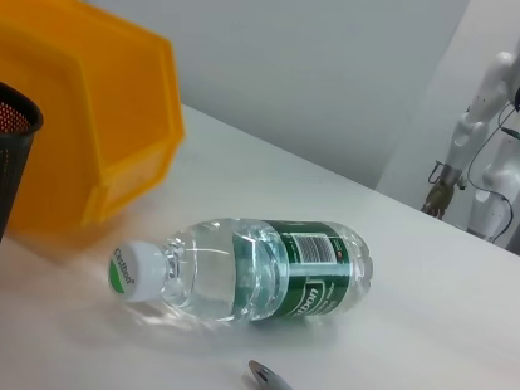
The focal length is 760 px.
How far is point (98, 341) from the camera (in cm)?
39.2
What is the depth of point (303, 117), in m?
0.862
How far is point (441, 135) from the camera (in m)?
2.509
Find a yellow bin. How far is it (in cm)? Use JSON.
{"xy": [98, 74], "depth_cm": 54.8}
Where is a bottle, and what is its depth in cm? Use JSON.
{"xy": [227, 269], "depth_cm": 42.5}
